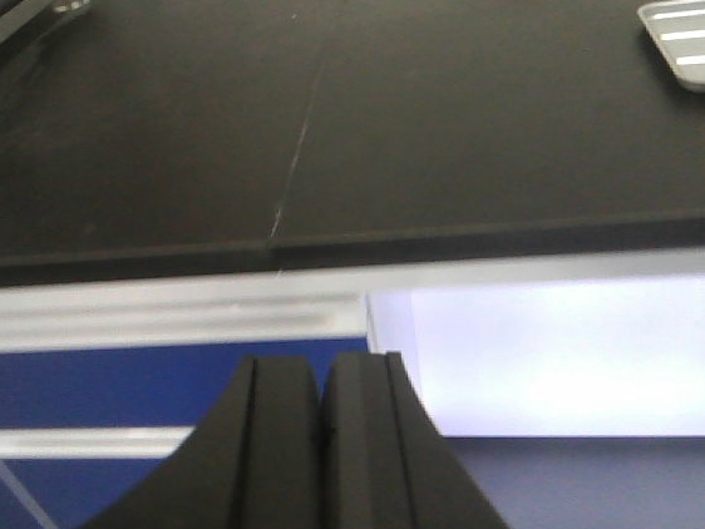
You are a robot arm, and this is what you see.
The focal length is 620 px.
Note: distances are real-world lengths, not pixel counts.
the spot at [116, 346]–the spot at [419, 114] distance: 29.7 centimeters
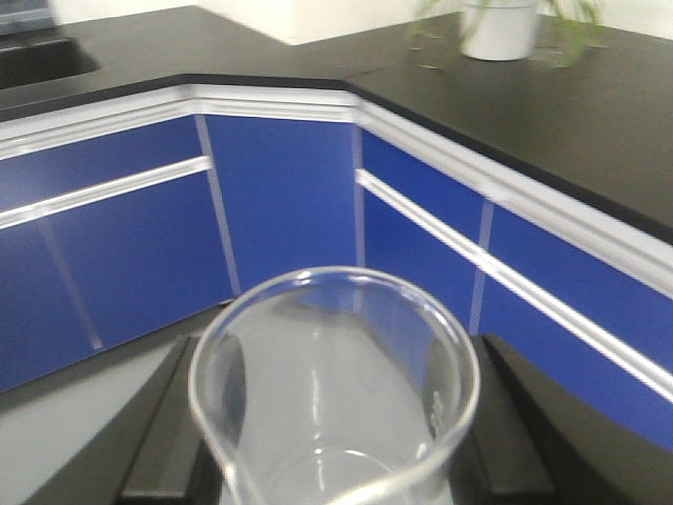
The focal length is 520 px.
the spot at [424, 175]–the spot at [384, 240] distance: 26.6 centimeters
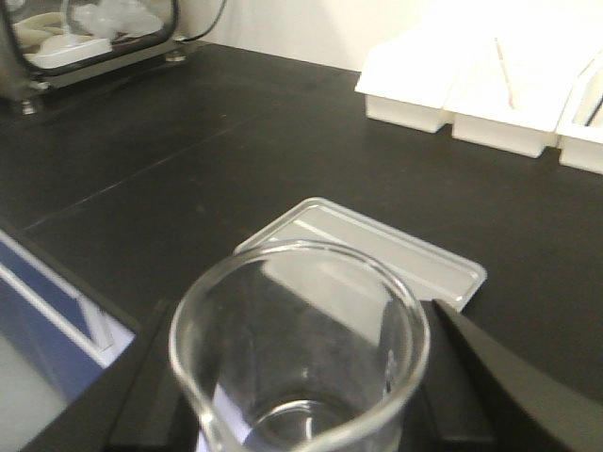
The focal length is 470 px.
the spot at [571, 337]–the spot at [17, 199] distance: 69.5 centimeters
